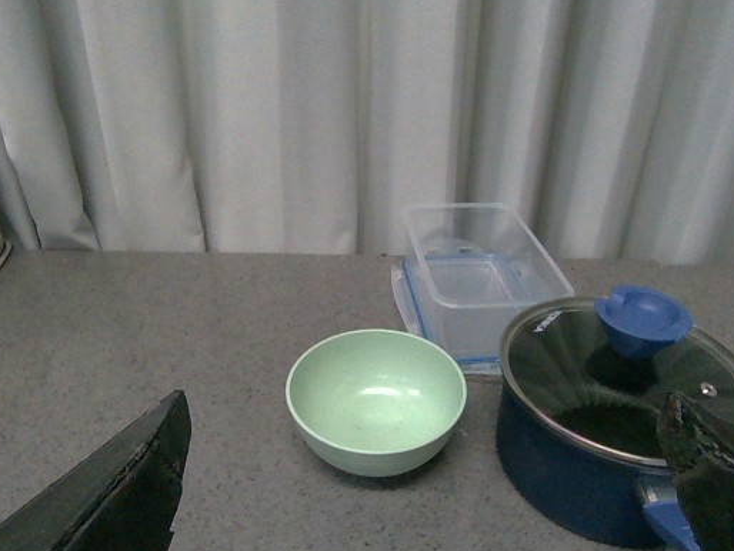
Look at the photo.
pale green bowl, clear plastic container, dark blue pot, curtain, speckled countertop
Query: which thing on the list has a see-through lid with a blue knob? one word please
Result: pot
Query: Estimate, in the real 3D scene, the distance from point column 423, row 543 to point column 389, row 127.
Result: 44.0 cm
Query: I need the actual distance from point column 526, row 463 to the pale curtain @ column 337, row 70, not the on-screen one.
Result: 43.3 cm
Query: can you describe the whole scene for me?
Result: a pale green bowl sits on a speckled grey-brown surface, with a clear plastic container behind it and a dark blue pot with a glass lid to the right. a light curtain hangs across the background. dark gripper fingers poke in from the lower left and right edges.
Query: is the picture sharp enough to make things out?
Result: yes, it's a little soft and grainy but the main objects are easy to make out.
